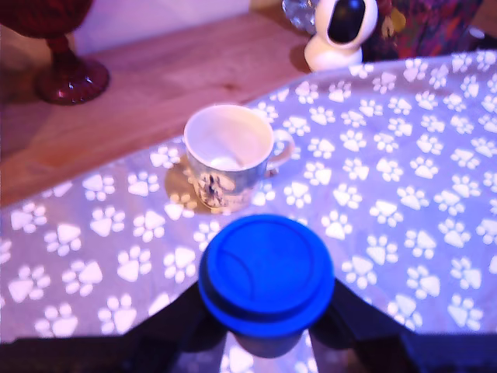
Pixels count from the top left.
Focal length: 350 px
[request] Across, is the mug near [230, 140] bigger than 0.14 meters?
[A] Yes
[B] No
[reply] [B] No
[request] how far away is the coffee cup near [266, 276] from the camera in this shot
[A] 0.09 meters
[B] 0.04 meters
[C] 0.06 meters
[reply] [A] 0.09 meters
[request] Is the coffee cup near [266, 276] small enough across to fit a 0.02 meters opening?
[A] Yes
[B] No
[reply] [B] No
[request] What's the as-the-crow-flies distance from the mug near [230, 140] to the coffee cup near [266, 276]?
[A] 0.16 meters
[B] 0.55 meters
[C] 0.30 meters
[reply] [C] 0.30 meters
